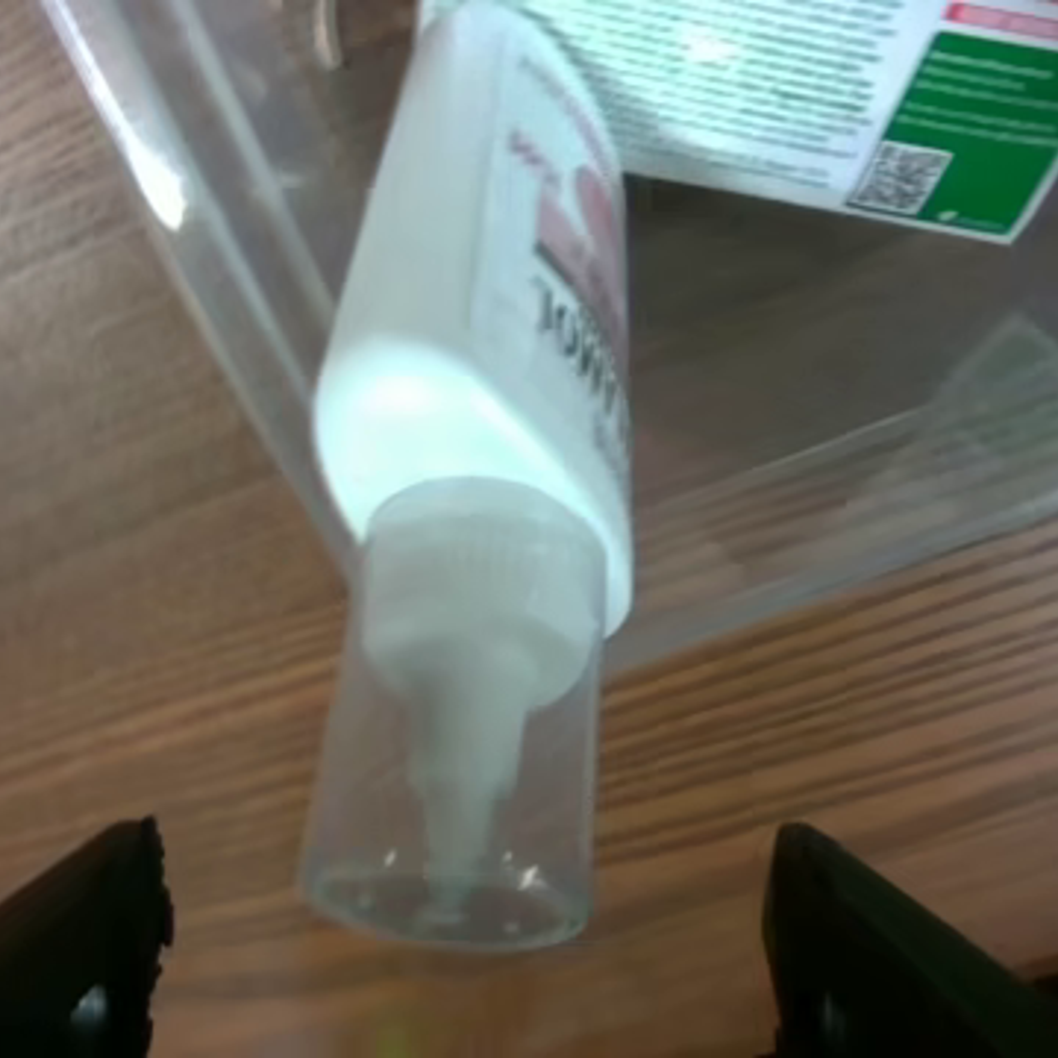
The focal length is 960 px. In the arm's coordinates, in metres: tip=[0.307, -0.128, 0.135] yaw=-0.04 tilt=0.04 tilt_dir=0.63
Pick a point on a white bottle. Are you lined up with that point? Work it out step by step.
White bottle: at (474, 377)
Going straight down, the gripper lands at: (463, 869)
Offset right in the image ≈ 0.001 m
Offset up in the image ≈ 0.042 m
Image right, in the arm's axes = (cos(yaw), sin(yaw)) = (cos(-0.04), sin(-0.04)) = (0.999, -0.040)
Image up, in the arm's axes = (-sin(yaw), cos(yaw)) = (0.040, 0.999)
Move = offset right × image right + offset up × image up = 0.001 × (0.999, -0.040) + 0.042 × (0.040, 0.999) = (0.003, 0.042) m
New position = tip + move = (0.307, -0.128) + (0.003, 0.042) = (0.310, -0.086) m
Distance to move = √(0.003² + 0.042²) = 0.042 m
Lined up (within 0.02 m)? 0.042 ≥ 0.02, so no
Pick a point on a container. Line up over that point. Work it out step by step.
Container: at (912, 386)
Going straight down, the gripper lands at: (463, 869)
Offset right in the image ≈ 0.112 m
Offset up in the image ≈ 0.006 m
Image right, in the arm's axes = (cos(yaw), sin(yaw)) = (cos(-0.04), sin(-0.04)) = (0.999, -0.040)
Image up, in the arm's axes = (-sin(yaw), cos(yaw)) = (0.040, 0.999)
Move = offset right × image right + offset up × image up = 0.112 × (0.999, -0.040) + 0.006 × (0.040, 0.999) = (0.112, 0.002) m
New position = tip + move = (0.307, -0.128) + (0.112, 0.002) = (0.419, -0.126) m
Distance to move = √(0.112² + 0.002²) = 0.112 m
Already lined up (within 0.02 m)? 0.112 ≥ 0.02, so no
